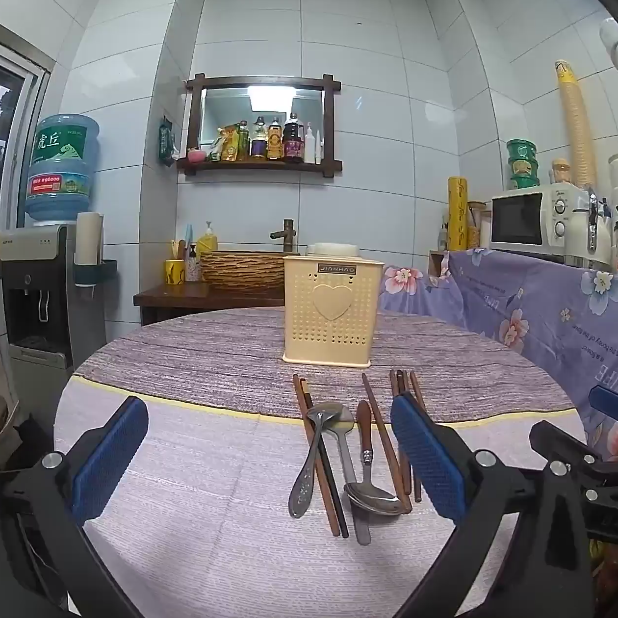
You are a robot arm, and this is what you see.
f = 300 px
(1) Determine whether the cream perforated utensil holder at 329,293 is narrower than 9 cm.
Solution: no
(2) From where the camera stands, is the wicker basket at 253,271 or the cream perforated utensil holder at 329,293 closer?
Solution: the cream perforated utensil holder
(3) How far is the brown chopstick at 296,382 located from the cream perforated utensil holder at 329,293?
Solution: 5.1 in
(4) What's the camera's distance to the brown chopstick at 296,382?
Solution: 14.4 in
